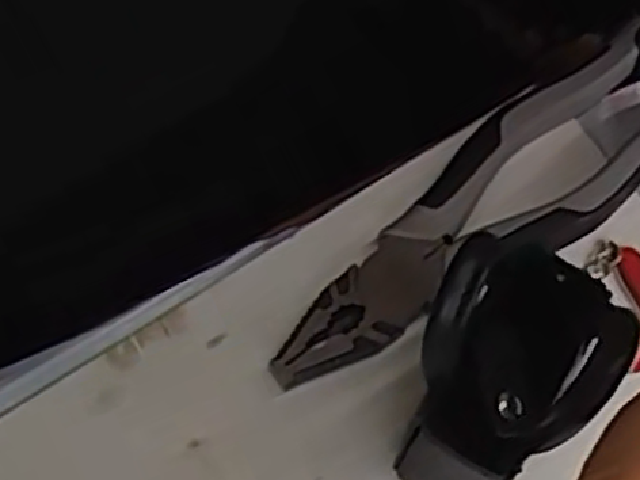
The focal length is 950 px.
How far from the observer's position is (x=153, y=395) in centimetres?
32.9

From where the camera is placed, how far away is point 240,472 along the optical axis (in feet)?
1.046

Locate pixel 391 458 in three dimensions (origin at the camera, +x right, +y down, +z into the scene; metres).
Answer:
(0.024, 0.074, 0.320)

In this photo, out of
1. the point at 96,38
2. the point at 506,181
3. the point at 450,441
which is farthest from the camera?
the point at 96,38

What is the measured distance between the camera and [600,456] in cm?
20.4

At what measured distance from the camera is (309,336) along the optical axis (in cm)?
32.3

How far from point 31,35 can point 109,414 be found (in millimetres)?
234

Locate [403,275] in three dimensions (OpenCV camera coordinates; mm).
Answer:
(29, 13, 331)

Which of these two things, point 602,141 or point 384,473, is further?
point 602,141

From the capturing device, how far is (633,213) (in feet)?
1.175

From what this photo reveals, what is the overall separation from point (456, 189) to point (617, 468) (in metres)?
0.161

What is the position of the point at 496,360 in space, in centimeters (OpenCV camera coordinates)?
(4.7, 3.2, 25.3)

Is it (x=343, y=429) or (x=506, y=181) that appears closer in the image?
(x=343, y=429)

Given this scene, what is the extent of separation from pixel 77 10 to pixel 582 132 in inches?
10.16

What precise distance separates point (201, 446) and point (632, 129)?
0.203 m

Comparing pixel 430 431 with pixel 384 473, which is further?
pixel 384 473

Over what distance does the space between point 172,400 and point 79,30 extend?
9.18 inches

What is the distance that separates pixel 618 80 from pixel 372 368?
15.2cm

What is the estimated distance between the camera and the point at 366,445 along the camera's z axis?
322 millimetres

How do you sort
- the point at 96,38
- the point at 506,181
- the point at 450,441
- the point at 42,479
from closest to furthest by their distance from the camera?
the point at 450,441 → the point at 42,479 → the point at 506,181 → the point at 96,38

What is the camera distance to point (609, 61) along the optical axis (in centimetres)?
36.6

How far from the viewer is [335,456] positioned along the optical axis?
32.1 centimetres

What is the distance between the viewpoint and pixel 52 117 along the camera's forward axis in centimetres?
48.5
